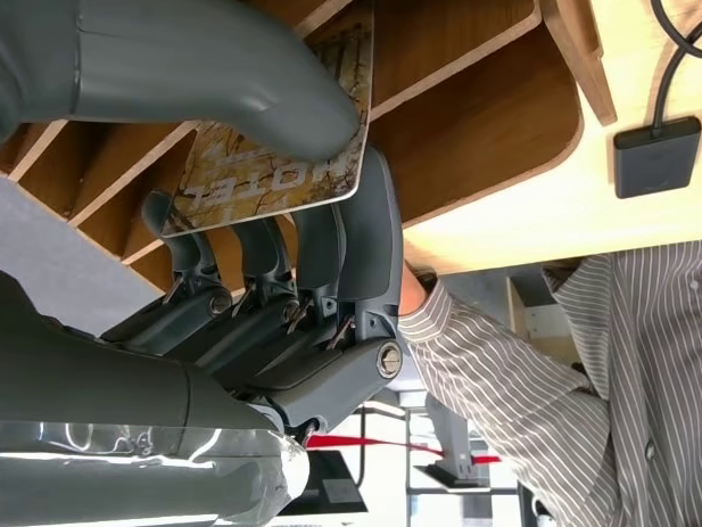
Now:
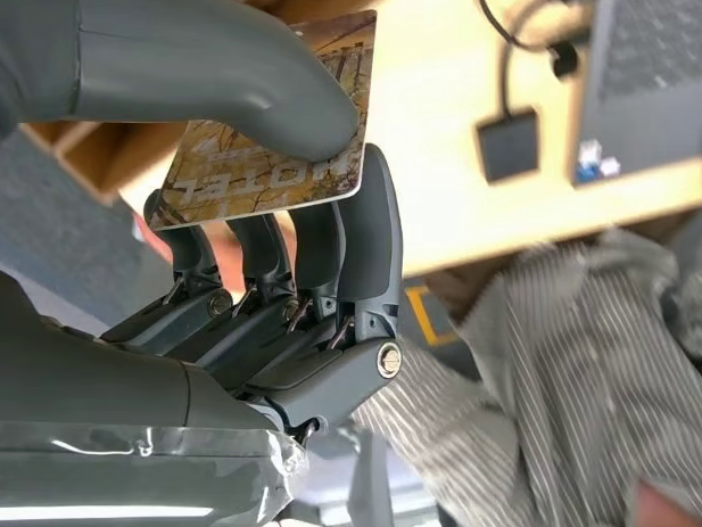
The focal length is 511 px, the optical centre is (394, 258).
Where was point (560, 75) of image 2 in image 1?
out of view
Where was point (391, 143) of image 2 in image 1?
hidden
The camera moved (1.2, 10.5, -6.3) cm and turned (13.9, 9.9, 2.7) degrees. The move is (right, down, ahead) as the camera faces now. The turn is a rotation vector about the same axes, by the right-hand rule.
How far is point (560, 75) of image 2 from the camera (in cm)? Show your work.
Match in image 1: out of view, so can't triangulate
Depth: about 37.0 cm
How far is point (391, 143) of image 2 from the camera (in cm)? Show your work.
Match in image 1: hidden, so can't triangulate
Depth: about 40.5 cm
